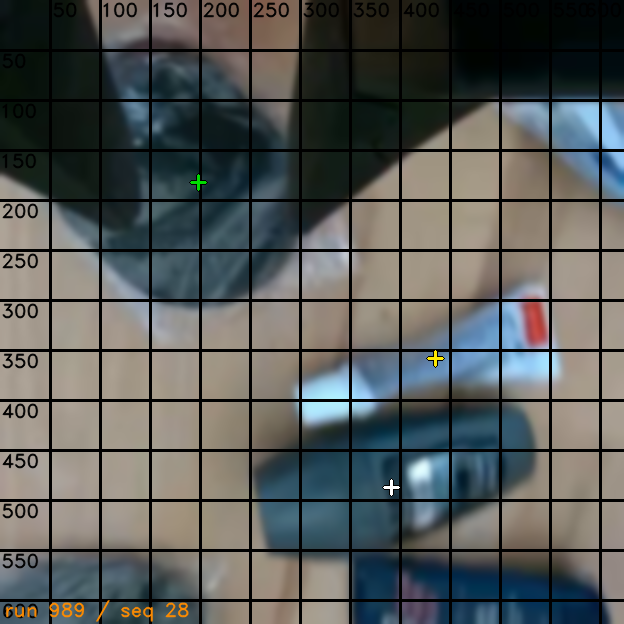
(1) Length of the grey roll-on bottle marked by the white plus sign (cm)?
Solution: about 10cm
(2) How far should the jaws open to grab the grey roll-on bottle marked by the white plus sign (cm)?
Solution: about 4cm
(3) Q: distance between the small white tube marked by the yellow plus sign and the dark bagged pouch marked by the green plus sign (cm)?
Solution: about 10cm
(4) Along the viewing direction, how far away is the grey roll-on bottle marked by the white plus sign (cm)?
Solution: about 19cm
